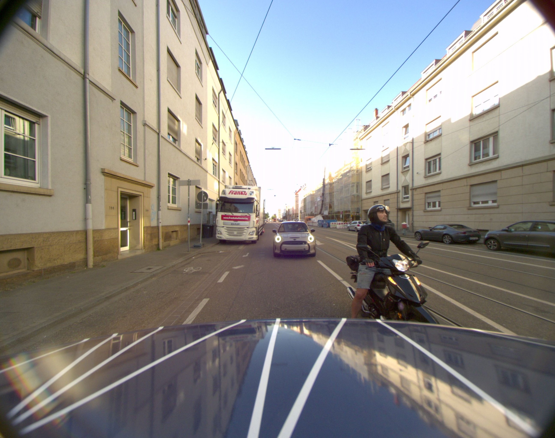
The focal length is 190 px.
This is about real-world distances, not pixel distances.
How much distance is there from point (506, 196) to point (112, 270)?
67.3ft

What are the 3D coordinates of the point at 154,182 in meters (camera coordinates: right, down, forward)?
(-5.67, -1.74, 8.91)

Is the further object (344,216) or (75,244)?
(344,216)

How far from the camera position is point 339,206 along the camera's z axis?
3630 centimetres

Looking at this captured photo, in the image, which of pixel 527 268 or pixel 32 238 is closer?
pixel 32 238

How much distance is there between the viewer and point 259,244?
13051mm

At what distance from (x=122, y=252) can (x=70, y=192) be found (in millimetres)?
3185

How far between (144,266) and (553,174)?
1962cm

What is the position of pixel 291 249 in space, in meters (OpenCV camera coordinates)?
(0.46, 1.06, 7.20)

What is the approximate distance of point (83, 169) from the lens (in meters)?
5.40

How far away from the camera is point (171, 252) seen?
911cm

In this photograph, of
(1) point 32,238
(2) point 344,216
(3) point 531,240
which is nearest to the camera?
(1) point 32,238

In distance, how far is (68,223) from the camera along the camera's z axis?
509 centimetres

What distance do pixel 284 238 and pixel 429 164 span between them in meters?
18.2

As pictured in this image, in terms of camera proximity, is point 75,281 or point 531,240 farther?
point 531,240

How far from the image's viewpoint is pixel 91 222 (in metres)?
5.78

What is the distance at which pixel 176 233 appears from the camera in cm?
1101

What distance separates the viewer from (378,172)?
86.8 ft

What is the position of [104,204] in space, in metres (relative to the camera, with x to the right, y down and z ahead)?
(-5.56, -0.51, 6.23)

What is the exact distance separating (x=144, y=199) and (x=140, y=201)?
26 centimetres

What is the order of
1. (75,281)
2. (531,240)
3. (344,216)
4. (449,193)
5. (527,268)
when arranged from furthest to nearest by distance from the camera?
(344,216), (449,193), (531,240), (527,268), (75,281)

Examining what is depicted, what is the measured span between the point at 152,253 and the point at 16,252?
4.74 metres

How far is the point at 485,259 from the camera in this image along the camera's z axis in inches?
312
